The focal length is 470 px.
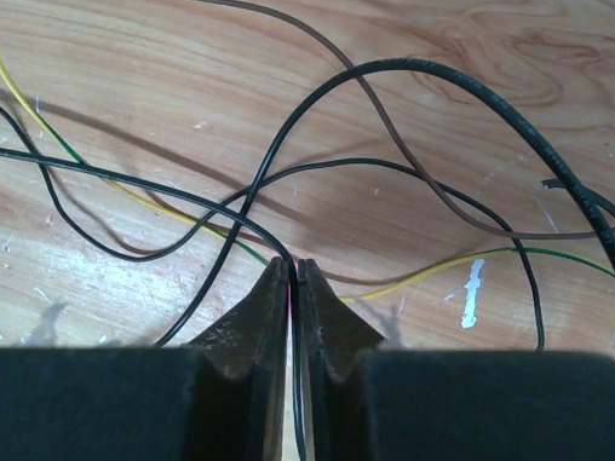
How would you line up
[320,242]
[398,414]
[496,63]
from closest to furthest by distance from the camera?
1. [398,414]
2. [496,63]
3. [320,242]

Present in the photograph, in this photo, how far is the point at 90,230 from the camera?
170 millimetres

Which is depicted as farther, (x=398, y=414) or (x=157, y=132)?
(x=157, y=132)

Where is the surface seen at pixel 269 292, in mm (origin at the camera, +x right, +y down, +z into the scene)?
(-9, 14, 112)

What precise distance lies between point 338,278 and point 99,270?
0.09m

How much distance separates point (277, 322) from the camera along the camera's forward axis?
9.9 centimetres

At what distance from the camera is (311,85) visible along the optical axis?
14.5 cm

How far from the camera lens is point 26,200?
6.67 inches

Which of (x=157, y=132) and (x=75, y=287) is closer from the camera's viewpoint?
(x=157, y=132)

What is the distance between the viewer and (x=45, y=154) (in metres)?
0.16

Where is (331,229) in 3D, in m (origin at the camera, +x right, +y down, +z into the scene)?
(0.008, -0.001, 0.160)

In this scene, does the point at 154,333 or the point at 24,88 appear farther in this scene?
the point at 154,333

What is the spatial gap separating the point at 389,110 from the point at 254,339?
9.0 centimetres

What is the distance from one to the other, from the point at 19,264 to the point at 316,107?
0.13 metres

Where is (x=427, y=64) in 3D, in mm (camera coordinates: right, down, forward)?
(36, -50, 139)

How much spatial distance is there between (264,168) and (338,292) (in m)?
0.05

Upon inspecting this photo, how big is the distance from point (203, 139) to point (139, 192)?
3.1cm

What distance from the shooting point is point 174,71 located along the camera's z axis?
0.487 ft

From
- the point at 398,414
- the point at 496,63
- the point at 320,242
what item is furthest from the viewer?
the point at 320,242

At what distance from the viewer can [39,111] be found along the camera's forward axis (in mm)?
158

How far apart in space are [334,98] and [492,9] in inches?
2.03

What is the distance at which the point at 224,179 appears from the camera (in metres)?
0.16

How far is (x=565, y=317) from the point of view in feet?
0.53
